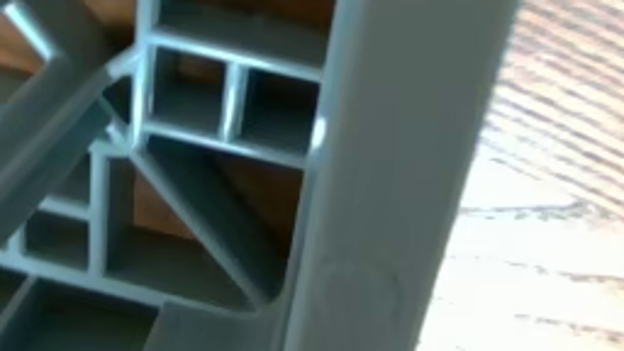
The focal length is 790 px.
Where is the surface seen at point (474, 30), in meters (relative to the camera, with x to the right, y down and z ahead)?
(0.010, -0.009, 0.051)

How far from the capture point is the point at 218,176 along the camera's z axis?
168 millimetres

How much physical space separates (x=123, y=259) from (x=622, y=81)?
110 millimetres

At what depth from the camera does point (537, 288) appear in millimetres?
177

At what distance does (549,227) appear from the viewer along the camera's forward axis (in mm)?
169

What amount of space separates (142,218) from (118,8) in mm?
48

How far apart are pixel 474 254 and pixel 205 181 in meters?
0.061

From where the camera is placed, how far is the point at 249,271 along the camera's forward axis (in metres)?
0.171

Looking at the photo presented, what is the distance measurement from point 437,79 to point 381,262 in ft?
0.050

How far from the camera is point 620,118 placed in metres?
0.152

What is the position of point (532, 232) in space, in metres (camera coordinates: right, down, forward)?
(0.047, 0.012, 0.170)

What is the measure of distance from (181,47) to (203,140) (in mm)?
18

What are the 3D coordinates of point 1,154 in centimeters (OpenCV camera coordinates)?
(-5.1, -0.4, 13.1)

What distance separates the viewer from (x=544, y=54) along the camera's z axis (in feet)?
0.487

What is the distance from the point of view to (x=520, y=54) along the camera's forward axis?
5.89 inches

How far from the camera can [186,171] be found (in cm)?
16.2

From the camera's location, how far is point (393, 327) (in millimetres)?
63
